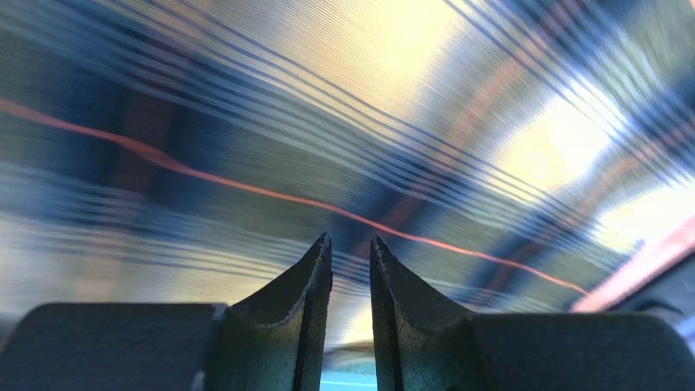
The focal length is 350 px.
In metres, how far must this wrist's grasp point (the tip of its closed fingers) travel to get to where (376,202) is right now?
0.022

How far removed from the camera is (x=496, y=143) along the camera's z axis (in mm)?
151

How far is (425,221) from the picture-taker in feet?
0.569

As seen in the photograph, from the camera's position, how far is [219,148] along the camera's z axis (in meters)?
0.129

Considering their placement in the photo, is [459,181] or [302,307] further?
[459,181]

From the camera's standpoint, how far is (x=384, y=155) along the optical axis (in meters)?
0.141

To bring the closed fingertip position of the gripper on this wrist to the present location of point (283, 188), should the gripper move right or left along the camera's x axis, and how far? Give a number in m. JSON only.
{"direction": "left", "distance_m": 0.028}

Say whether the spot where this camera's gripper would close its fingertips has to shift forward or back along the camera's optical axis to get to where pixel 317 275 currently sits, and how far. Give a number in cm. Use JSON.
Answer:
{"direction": "back", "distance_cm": 4.9}

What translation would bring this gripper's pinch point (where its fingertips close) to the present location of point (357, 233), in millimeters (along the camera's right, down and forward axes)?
(3, -3, 16)

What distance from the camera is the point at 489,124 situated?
143 mm

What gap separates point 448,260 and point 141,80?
16.8 cm

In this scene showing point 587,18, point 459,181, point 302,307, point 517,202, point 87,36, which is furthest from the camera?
point 517,202

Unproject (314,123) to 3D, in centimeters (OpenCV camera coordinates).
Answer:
(-1.4, -2.8, 13.1)

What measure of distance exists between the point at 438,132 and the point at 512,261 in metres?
0.122

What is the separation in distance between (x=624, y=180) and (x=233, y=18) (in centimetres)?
21.1

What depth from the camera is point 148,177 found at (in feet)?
0.424

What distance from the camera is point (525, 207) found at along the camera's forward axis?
0.187 m

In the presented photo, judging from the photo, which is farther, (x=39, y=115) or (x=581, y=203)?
(x=581, y=203)

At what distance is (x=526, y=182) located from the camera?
0.175 meters

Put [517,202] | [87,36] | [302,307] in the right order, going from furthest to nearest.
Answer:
[517,202] > [87,36] > [302,307]

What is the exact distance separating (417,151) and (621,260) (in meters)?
0.217

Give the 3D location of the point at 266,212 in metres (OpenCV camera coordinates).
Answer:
(-0.037, 0.006, 0.153)

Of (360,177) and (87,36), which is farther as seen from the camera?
(360,177)

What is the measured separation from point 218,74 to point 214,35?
12mm

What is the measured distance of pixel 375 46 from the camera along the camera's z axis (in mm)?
118

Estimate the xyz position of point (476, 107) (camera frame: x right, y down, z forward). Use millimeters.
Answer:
(48, -35, 136)

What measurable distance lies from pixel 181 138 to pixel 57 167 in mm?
42
